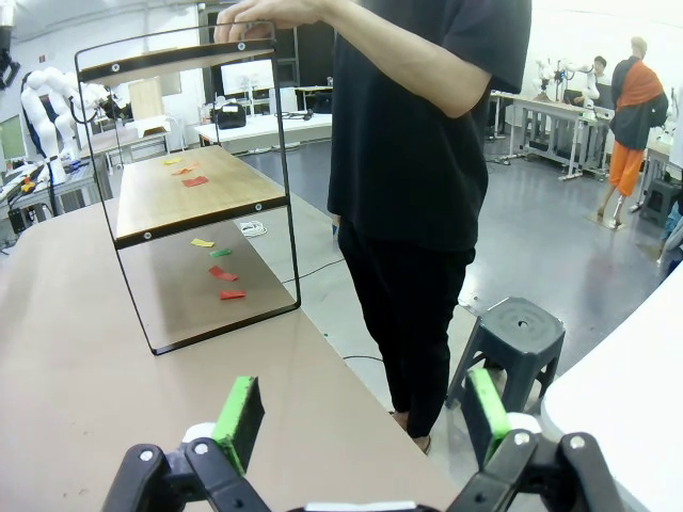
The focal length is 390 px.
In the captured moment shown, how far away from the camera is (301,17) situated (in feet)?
1.359

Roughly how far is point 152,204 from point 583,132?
4395mm

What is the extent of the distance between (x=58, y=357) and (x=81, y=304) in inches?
5.32

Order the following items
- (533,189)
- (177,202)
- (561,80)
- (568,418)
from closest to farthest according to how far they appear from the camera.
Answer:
(568,418) → (177,202) → (533,189) → (561,80)

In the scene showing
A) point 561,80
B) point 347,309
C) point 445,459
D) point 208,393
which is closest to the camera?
point 208,393

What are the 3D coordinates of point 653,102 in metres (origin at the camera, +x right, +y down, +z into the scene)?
(2.215, -1.171, 1.892)

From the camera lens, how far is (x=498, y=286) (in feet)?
6.394

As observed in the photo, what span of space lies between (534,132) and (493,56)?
4.545 metres

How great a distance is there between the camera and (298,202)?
10.710 ft

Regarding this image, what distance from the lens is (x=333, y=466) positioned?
0.312 m

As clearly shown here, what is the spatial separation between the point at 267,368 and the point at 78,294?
410mm

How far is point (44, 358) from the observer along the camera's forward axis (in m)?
0.421

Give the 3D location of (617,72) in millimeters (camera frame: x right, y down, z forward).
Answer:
(2030, -1444, 2044)

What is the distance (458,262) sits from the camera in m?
0.648

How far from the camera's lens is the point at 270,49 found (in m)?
0.362

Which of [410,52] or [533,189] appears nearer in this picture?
[410,52]

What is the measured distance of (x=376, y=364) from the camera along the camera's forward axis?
158.3 centimetres

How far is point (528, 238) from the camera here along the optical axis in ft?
7.877

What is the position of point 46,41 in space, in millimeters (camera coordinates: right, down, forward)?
(-4331, -3307, 3636)

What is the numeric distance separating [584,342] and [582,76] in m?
3.706

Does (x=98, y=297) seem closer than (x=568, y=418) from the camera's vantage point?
No

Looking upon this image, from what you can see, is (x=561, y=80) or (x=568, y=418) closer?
(x=568, y=418)

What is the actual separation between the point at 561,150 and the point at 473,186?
4256 millimetres
